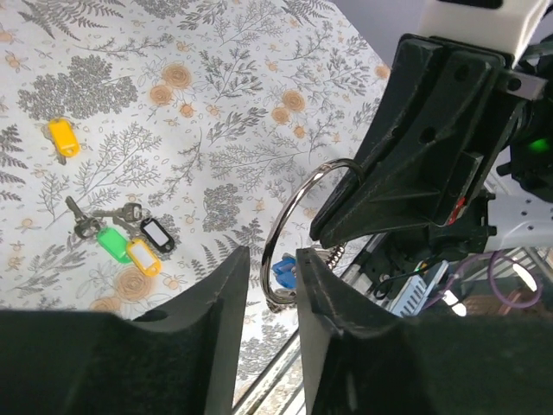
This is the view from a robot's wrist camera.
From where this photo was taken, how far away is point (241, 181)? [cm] 46.7 cm.
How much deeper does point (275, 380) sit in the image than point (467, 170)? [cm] 22.2 cm.
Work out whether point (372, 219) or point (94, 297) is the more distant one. Point (94, 297).
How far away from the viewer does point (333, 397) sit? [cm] 6.6 cm.
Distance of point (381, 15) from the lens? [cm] 65.3 cm.
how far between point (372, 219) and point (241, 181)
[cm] 29.0 cm.
